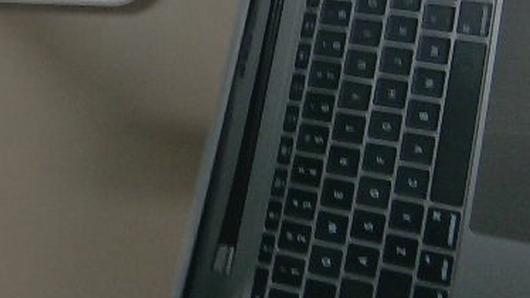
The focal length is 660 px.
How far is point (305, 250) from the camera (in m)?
0.371
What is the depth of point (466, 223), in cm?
35.6
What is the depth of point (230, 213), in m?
0.383
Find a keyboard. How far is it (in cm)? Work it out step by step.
Location: (363, 214)
Edges: (289, 85), (476, 118)
Apparent span = √((476 - 289)² + (118 - 85)²) = 190 px
Physical span ≈ 10.3 cm
Distance = focal length × physical span / apparent span = 660 × 10.3 / 190 = 35.8 cm
